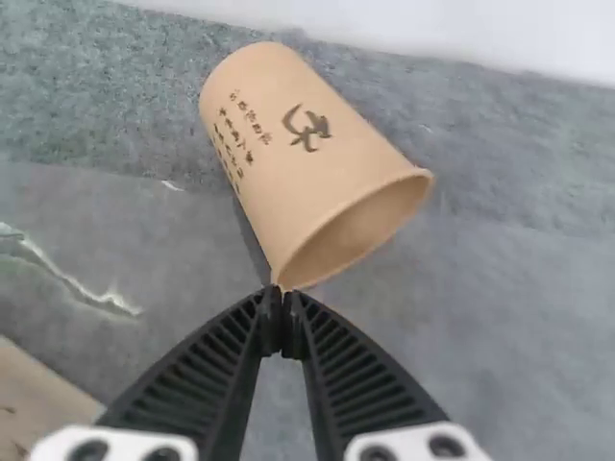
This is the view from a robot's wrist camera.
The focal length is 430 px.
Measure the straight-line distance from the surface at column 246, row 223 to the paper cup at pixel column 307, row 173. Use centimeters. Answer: Approximately 7.5 centimeters.
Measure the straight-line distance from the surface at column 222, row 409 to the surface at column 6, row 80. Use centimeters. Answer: Approximately 22.2 centimeters.
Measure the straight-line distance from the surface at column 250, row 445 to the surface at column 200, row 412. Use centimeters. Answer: Approximately 11.4 centimeters.
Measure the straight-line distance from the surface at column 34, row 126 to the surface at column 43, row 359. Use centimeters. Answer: Approximately 11.2 centimeters.
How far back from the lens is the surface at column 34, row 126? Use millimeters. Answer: Approximately 213 millimeters.
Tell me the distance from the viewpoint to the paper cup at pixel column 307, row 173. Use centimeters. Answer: Approximately 14.4 centimeters.
